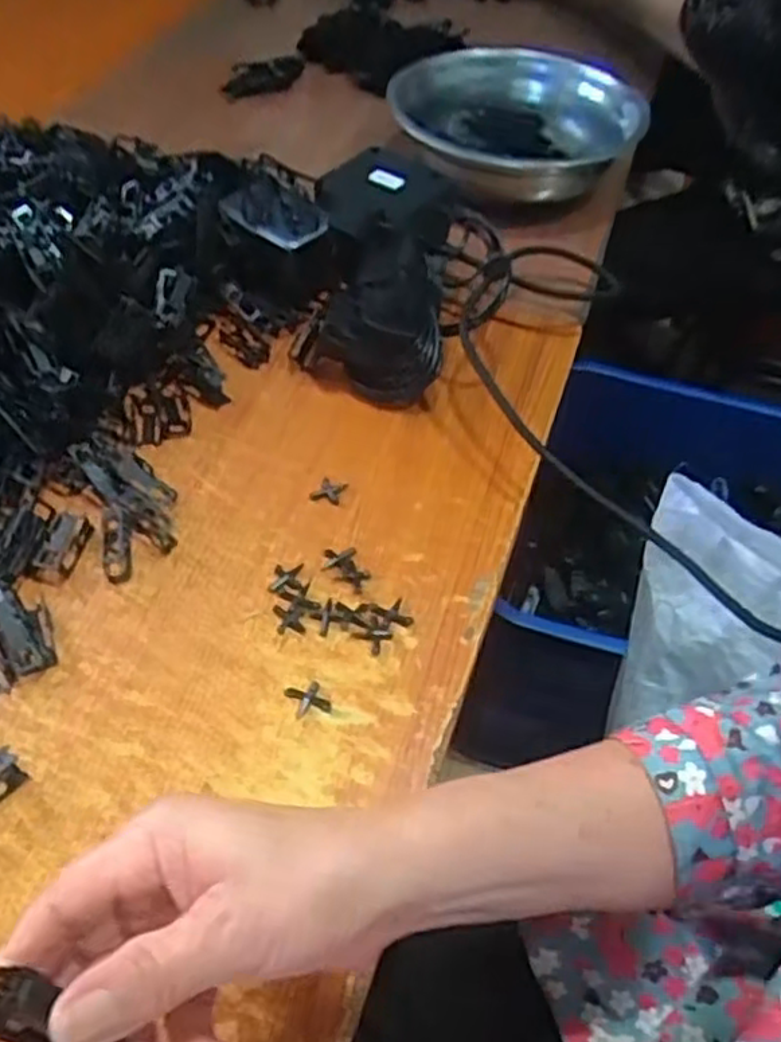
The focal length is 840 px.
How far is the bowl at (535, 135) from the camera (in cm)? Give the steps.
Edges: (390, 112), (651, 112)
Real size ≈ 21.8 cm
Apparent size = 651 - 390 = 261 px
Distance from the camera = focal length * real size / apparent size = 840 * 21.8 / 261 = 70.2 cm
